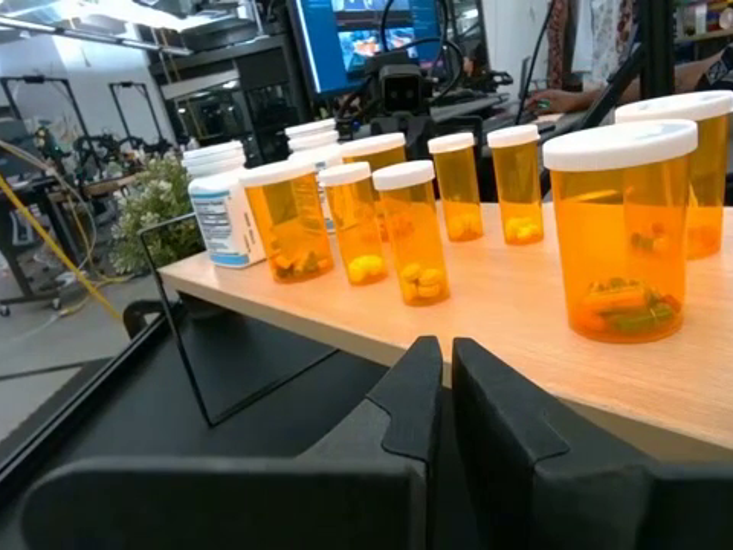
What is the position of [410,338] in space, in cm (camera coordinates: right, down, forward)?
(1.8, 2.6, 20.1)

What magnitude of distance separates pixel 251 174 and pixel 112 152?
4581 mm

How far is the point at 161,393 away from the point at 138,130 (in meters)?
4.600

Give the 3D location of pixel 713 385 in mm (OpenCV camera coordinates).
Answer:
(97, 31, 131)

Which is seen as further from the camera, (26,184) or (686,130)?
(26,184)

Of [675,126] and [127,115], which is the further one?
[127,115]

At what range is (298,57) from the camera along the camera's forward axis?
134.1cm

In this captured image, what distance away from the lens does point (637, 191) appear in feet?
0.465

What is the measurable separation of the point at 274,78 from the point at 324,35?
3.560 metres

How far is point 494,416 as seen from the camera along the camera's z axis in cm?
7.2

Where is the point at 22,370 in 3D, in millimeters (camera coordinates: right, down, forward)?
(-2022, 564, 3000)

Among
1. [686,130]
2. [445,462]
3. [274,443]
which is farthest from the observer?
[274,443]

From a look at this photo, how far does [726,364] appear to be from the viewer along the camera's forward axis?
13.8 centimetres

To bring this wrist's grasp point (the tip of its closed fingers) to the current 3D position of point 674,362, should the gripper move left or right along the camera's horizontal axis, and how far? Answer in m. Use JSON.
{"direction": "right", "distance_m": 0.077}

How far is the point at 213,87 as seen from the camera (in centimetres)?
450.7

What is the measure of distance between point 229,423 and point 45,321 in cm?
403.4

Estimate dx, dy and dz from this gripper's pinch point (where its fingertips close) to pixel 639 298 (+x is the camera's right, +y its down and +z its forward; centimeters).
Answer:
(7.2, -1.2, 4.7)

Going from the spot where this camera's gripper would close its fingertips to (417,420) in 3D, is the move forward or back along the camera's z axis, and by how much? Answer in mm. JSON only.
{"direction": "back", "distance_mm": 40}

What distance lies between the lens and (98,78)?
4445mm

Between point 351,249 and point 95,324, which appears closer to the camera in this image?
point 351,249

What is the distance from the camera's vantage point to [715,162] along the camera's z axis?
0.647 ft

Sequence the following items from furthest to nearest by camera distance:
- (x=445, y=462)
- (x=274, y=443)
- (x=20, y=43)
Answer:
(x=20, y=43), (x=274, y=443), (x=445, y=462)

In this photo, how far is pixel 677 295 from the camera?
0.158 meters

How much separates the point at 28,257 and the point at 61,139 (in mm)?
988

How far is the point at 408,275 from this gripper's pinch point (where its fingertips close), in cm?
12.0

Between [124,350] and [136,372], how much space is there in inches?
1.98

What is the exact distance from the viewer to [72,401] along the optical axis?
1.719 ft
